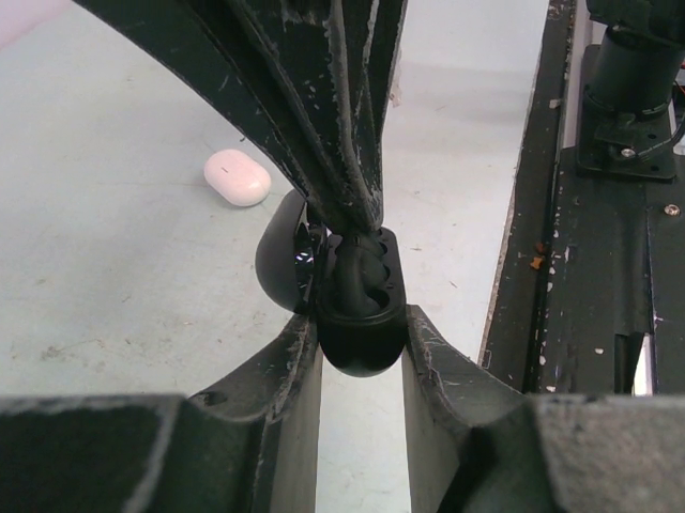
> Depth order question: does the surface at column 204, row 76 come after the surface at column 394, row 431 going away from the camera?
Nope
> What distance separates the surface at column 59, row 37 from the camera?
26.1in
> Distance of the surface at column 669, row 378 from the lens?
9.2in
